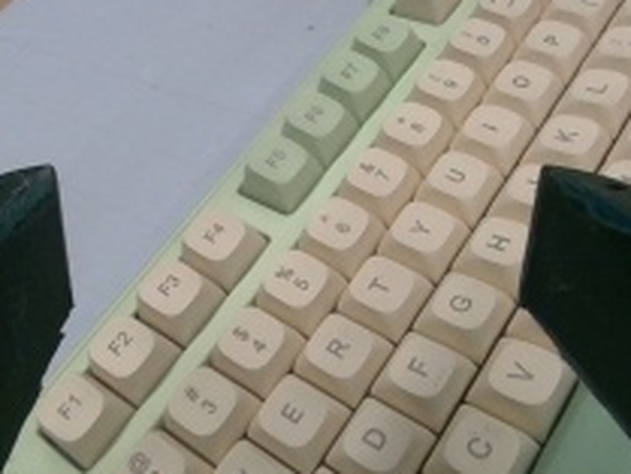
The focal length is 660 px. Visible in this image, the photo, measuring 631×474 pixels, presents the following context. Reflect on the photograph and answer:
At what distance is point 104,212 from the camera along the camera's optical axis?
0.247 metres

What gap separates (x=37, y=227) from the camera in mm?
91

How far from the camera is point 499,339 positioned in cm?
15.4

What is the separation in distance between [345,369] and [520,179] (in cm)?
6.7

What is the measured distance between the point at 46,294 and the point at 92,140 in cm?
19.7

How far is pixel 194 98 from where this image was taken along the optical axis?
275mm

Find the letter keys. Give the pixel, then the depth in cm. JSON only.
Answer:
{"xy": [333, 342], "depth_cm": 15.4}

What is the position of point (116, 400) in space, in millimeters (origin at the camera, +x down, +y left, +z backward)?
(40, 49, -156)

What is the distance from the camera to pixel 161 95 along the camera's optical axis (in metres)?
0.283

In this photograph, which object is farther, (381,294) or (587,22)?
(587,22)

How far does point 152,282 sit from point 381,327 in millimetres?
60

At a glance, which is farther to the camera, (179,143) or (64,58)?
(64,58)

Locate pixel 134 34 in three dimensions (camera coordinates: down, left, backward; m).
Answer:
(-0.099, 0.089, -0.318)

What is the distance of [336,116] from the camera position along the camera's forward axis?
0.629 ft

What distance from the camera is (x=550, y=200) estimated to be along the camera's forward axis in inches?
4.05

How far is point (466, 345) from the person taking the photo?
0.492 ft

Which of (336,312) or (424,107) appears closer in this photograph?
(336,312)

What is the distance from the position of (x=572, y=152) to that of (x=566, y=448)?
7.7 centimetres
